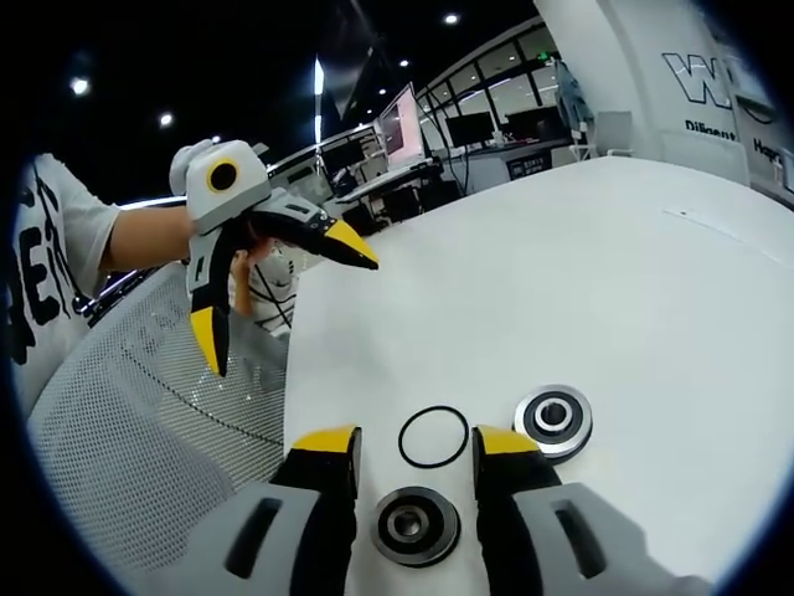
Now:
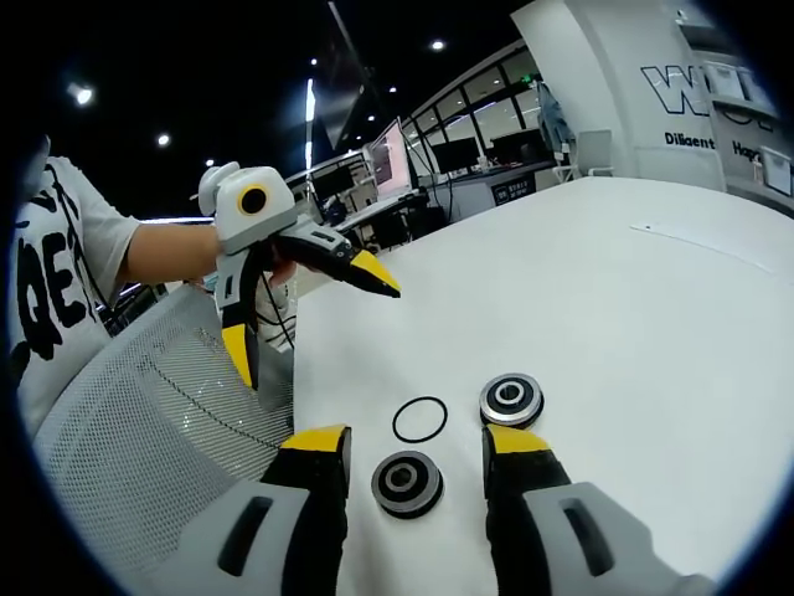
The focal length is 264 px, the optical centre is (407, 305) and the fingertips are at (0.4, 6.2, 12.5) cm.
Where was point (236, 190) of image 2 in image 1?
[205, 167]
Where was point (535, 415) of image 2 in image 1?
[581, 445]
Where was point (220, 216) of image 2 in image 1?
[190, 195]
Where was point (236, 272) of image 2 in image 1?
[207, 253]
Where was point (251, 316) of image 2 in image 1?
[222, 297]
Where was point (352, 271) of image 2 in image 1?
[327, 242]
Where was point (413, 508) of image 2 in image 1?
[422, 561]
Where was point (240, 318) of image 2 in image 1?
[208, 301]
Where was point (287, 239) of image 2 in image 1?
[260, 213]
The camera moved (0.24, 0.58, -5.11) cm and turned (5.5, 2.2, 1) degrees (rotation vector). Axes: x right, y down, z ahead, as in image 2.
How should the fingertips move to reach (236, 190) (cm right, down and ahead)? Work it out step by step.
Match in image 1: (205, 167)
Lens distortion: too large to triangulate
Depth ≈ 16.3 cm
Right of the camera ≈ -13.7 cm
Down from the camera ≈ -9.2 cm
From the fingertips = (right, down, depth) − fingertips = (-13.7, -9.2, 16.3) − (0.4, 6.2, 12.5) = (-14.1, -15.4, 3.8) cm
Between the fingers? no
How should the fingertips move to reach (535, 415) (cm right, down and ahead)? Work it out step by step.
Match in image 1: (581, 445)
Lens distortion: too large to triangulate
Depth ≈ 14.2 cm
Right of the camera ≈ 8.1 cm
Down from the camera ≈ 6.9 cm
From the fingertips = (right, down, depth) − fingertips = (8.1, 6.9, 14.2) − (0.4, 6.2, 12.5) = (7.7, 0.7, 1.7) cm
Between the fingers? no
